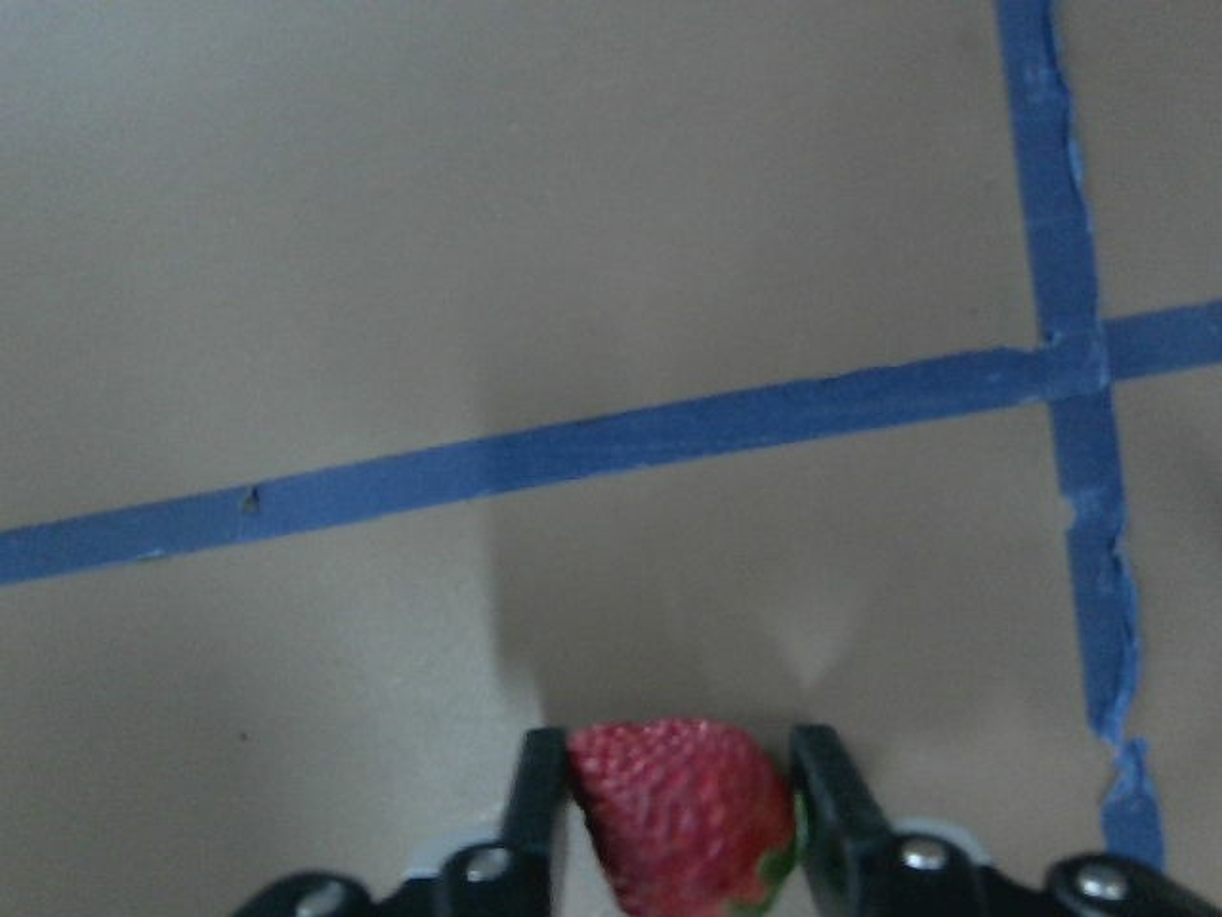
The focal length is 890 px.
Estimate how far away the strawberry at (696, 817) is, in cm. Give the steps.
Real span ≈ 3.3 cm
Endpoints: (587, 817), (793, 817)
Span in the image = 793 - 587 = 206 px
Distance = focal length · real span / span in the image = 890 · 3.3 / 206 = 14.3 cm
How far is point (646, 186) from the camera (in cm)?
14.3
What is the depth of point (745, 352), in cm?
14.5
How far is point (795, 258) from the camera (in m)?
0.14
